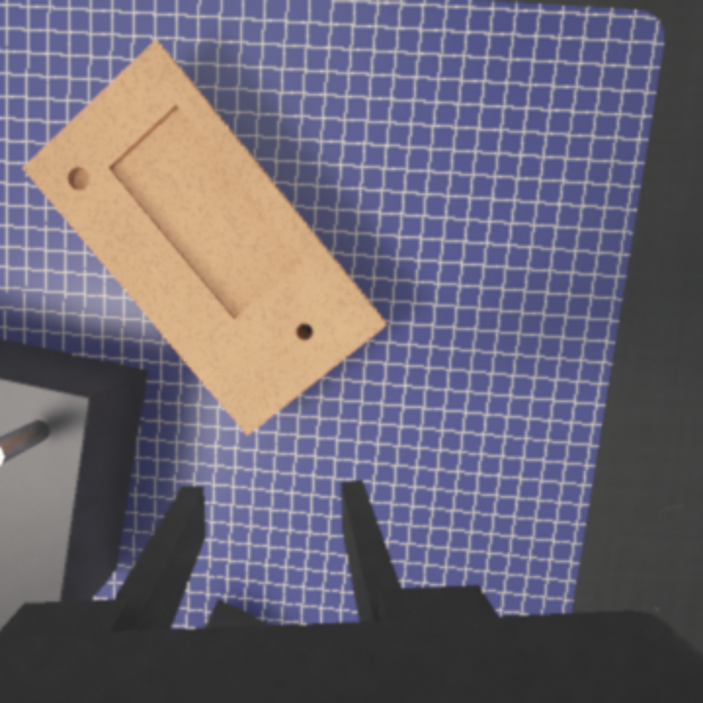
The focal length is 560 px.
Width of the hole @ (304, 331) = 0.007 m
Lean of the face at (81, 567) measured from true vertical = 0°
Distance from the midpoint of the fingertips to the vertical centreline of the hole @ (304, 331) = 0.039 m
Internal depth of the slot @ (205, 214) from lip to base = 0.004 m
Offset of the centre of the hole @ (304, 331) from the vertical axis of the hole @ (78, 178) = 0.113 m
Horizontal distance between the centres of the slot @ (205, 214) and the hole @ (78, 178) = 0.055 m
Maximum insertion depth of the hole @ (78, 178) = 0.005 m
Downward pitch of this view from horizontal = 82°
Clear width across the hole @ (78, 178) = 0.010 m
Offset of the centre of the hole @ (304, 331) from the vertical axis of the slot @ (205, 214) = 0.063 m
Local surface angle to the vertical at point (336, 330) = 90°
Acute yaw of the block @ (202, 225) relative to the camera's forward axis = 42°
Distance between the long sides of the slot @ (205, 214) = 0.038 m
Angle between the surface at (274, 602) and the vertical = 90°
